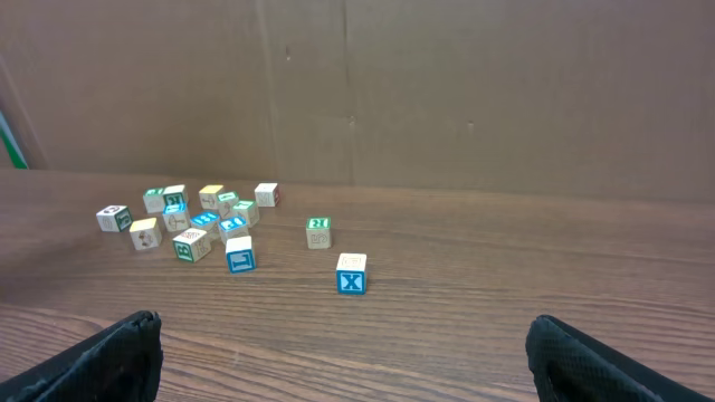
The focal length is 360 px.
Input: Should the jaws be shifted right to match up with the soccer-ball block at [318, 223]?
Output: Nope
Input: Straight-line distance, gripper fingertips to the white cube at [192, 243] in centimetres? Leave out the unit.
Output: 40.3
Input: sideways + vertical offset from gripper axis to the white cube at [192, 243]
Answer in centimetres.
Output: 20.1 to the left, 16.3 down
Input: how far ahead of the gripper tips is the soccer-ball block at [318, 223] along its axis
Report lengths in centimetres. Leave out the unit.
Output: 34.1
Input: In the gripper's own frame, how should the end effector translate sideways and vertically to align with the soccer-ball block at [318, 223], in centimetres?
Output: 4.8 to the left, 15.2 down
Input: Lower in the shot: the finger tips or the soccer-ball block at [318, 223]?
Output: The finger tips
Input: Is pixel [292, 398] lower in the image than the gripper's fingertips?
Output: Yep
